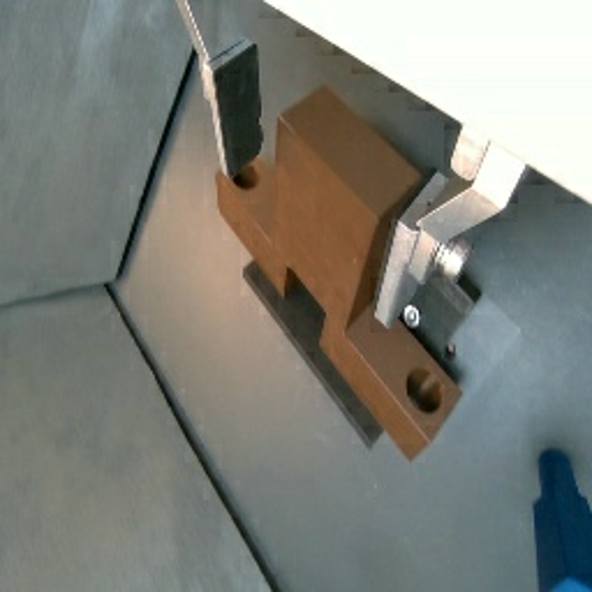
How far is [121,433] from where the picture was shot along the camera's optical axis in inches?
13.15

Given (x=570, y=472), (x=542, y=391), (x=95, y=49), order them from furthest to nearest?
1. (x=95, y=49)
2. (x=542, y=391)
3. (x=570, y=472)

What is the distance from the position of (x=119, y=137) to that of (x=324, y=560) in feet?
1.05

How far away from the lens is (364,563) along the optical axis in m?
0.25

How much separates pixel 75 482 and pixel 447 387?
0.32 metres

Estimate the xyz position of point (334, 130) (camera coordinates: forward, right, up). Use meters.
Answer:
(0.161, 0.020, 0.055)

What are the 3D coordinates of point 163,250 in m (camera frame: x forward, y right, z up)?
(0.347, -0.122, 0.032)

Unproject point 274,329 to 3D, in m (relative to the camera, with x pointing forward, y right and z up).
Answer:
(0.284, -0.012, -0.020)

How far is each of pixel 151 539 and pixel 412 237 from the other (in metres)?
0.30

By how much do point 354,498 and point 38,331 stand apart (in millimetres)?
339

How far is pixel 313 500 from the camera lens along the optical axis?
27.3 centimetres

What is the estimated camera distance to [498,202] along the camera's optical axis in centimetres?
8.6

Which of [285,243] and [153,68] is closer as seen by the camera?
[285,243]

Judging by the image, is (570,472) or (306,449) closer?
(570,472)

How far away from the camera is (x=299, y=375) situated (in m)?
0.27

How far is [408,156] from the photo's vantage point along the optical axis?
8.79 inches

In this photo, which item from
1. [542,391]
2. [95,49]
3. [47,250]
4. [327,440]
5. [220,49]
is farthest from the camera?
[47,250]

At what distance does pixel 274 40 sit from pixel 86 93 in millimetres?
170

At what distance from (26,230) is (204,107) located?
20.4 centimetres

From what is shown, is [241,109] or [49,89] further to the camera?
[49,89]

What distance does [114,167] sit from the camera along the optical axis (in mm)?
336

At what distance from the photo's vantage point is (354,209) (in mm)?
148

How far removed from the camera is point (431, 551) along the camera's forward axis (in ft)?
0.75
